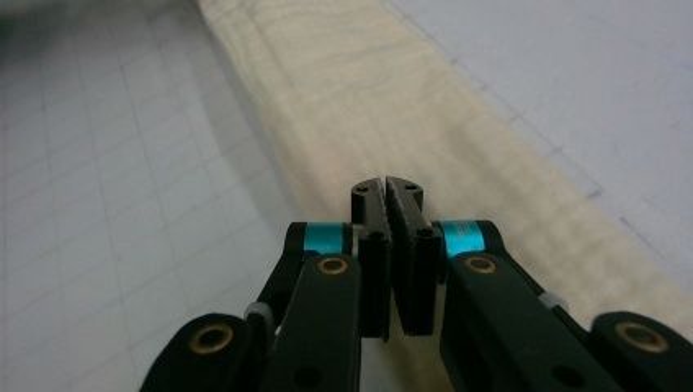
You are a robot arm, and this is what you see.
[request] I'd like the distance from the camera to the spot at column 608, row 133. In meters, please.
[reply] The camera is 0.127 m from the spot at column 608, row 133.
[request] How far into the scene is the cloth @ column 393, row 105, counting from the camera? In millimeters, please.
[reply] I'd say 139 mm.
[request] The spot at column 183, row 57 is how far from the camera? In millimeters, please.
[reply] Maybe 196 mm.
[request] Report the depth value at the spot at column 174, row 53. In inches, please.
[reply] 7.9 in, roughly.
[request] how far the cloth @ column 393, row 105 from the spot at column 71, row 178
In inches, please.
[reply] I get 6.2 in.
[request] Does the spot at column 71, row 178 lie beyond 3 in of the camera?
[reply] yes
